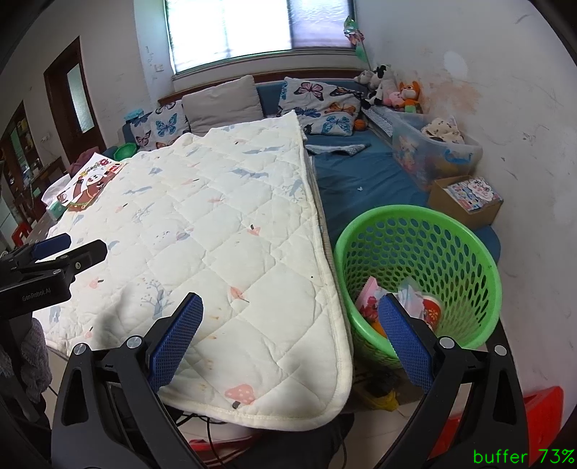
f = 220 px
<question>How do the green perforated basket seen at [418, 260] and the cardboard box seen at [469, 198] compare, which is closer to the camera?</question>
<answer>The green perforated basket</answer>
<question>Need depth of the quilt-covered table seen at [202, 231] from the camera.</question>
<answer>About 30.0 cm</answer>
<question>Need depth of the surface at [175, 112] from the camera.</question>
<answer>About 140.3 cm</answer>
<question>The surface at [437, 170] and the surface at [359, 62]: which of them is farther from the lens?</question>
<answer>The surface at [359, 62]</answer>
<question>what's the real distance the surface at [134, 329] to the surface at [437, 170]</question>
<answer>About 100.7 cm</answer>
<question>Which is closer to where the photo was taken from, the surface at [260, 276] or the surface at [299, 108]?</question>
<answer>The surface at [260, 276]</answer>
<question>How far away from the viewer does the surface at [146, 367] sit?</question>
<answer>About 5.5 cm</answer>
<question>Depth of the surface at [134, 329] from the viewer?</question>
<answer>About 18.9 cm</answer>
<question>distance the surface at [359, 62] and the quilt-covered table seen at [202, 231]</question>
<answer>About 217.2 cm</answer>
